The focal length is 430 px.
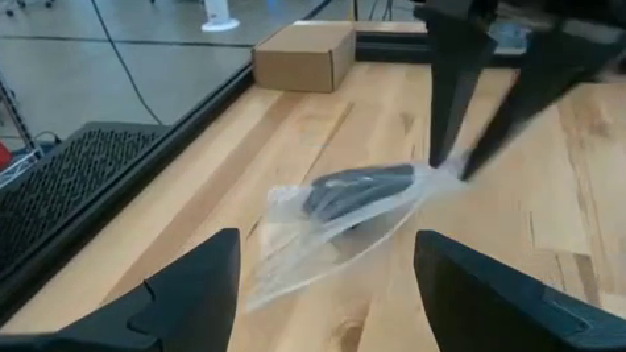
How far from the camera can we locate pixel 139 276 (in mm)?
304

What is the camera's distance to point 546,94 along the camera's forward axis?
0.624 feet

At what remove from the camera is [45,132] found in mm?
2097

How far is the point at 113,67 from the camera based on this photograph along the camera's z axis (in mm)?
2775

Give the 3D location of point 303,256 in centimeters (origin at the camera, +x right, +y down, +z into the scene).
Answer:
(-0.7, 5.8, 30.9)

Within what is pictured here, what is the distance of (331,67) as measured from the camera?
508 mm

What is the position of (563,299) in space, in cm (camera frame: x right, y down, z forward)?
(4.1, 2.0, 7.2)

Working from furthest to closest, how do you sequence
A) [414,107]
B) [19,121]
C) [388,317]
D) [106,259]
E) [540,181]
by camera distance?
[19,121], [414,107], [540,181], [106,259], [388,317]

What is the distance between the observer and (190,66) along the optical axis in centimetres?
269.0

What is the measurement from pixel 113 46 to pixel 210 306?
344.3 cm

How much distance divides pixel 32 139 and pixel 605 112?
1.207 m

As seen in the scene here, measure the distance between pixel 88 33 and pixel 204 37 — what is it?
3.758 ft

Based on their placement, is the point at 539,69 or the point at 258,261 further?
the point at 258,261

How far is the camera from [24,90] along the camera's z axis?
259.0 cm

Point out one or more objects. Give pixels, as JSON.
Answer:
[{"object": "clear plastic bag", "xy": [343, 206]}]

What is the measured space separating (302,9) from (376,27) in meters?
3.096

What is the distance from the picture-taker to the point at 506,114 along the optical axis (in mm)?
198

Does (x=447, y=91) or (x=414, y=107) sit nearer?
(x=447, y=91)
